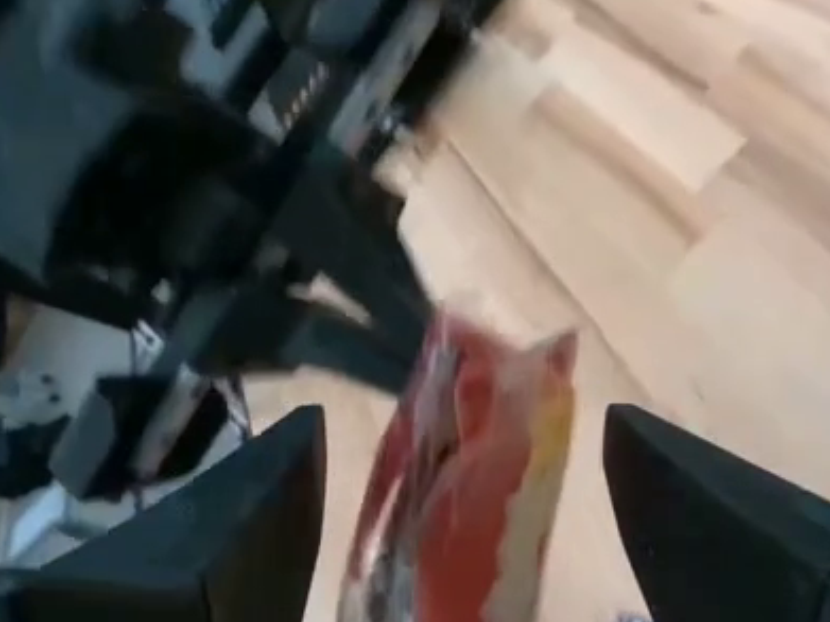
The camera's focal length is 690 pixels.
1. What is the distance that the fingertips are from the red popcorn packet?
0.8 centimeters
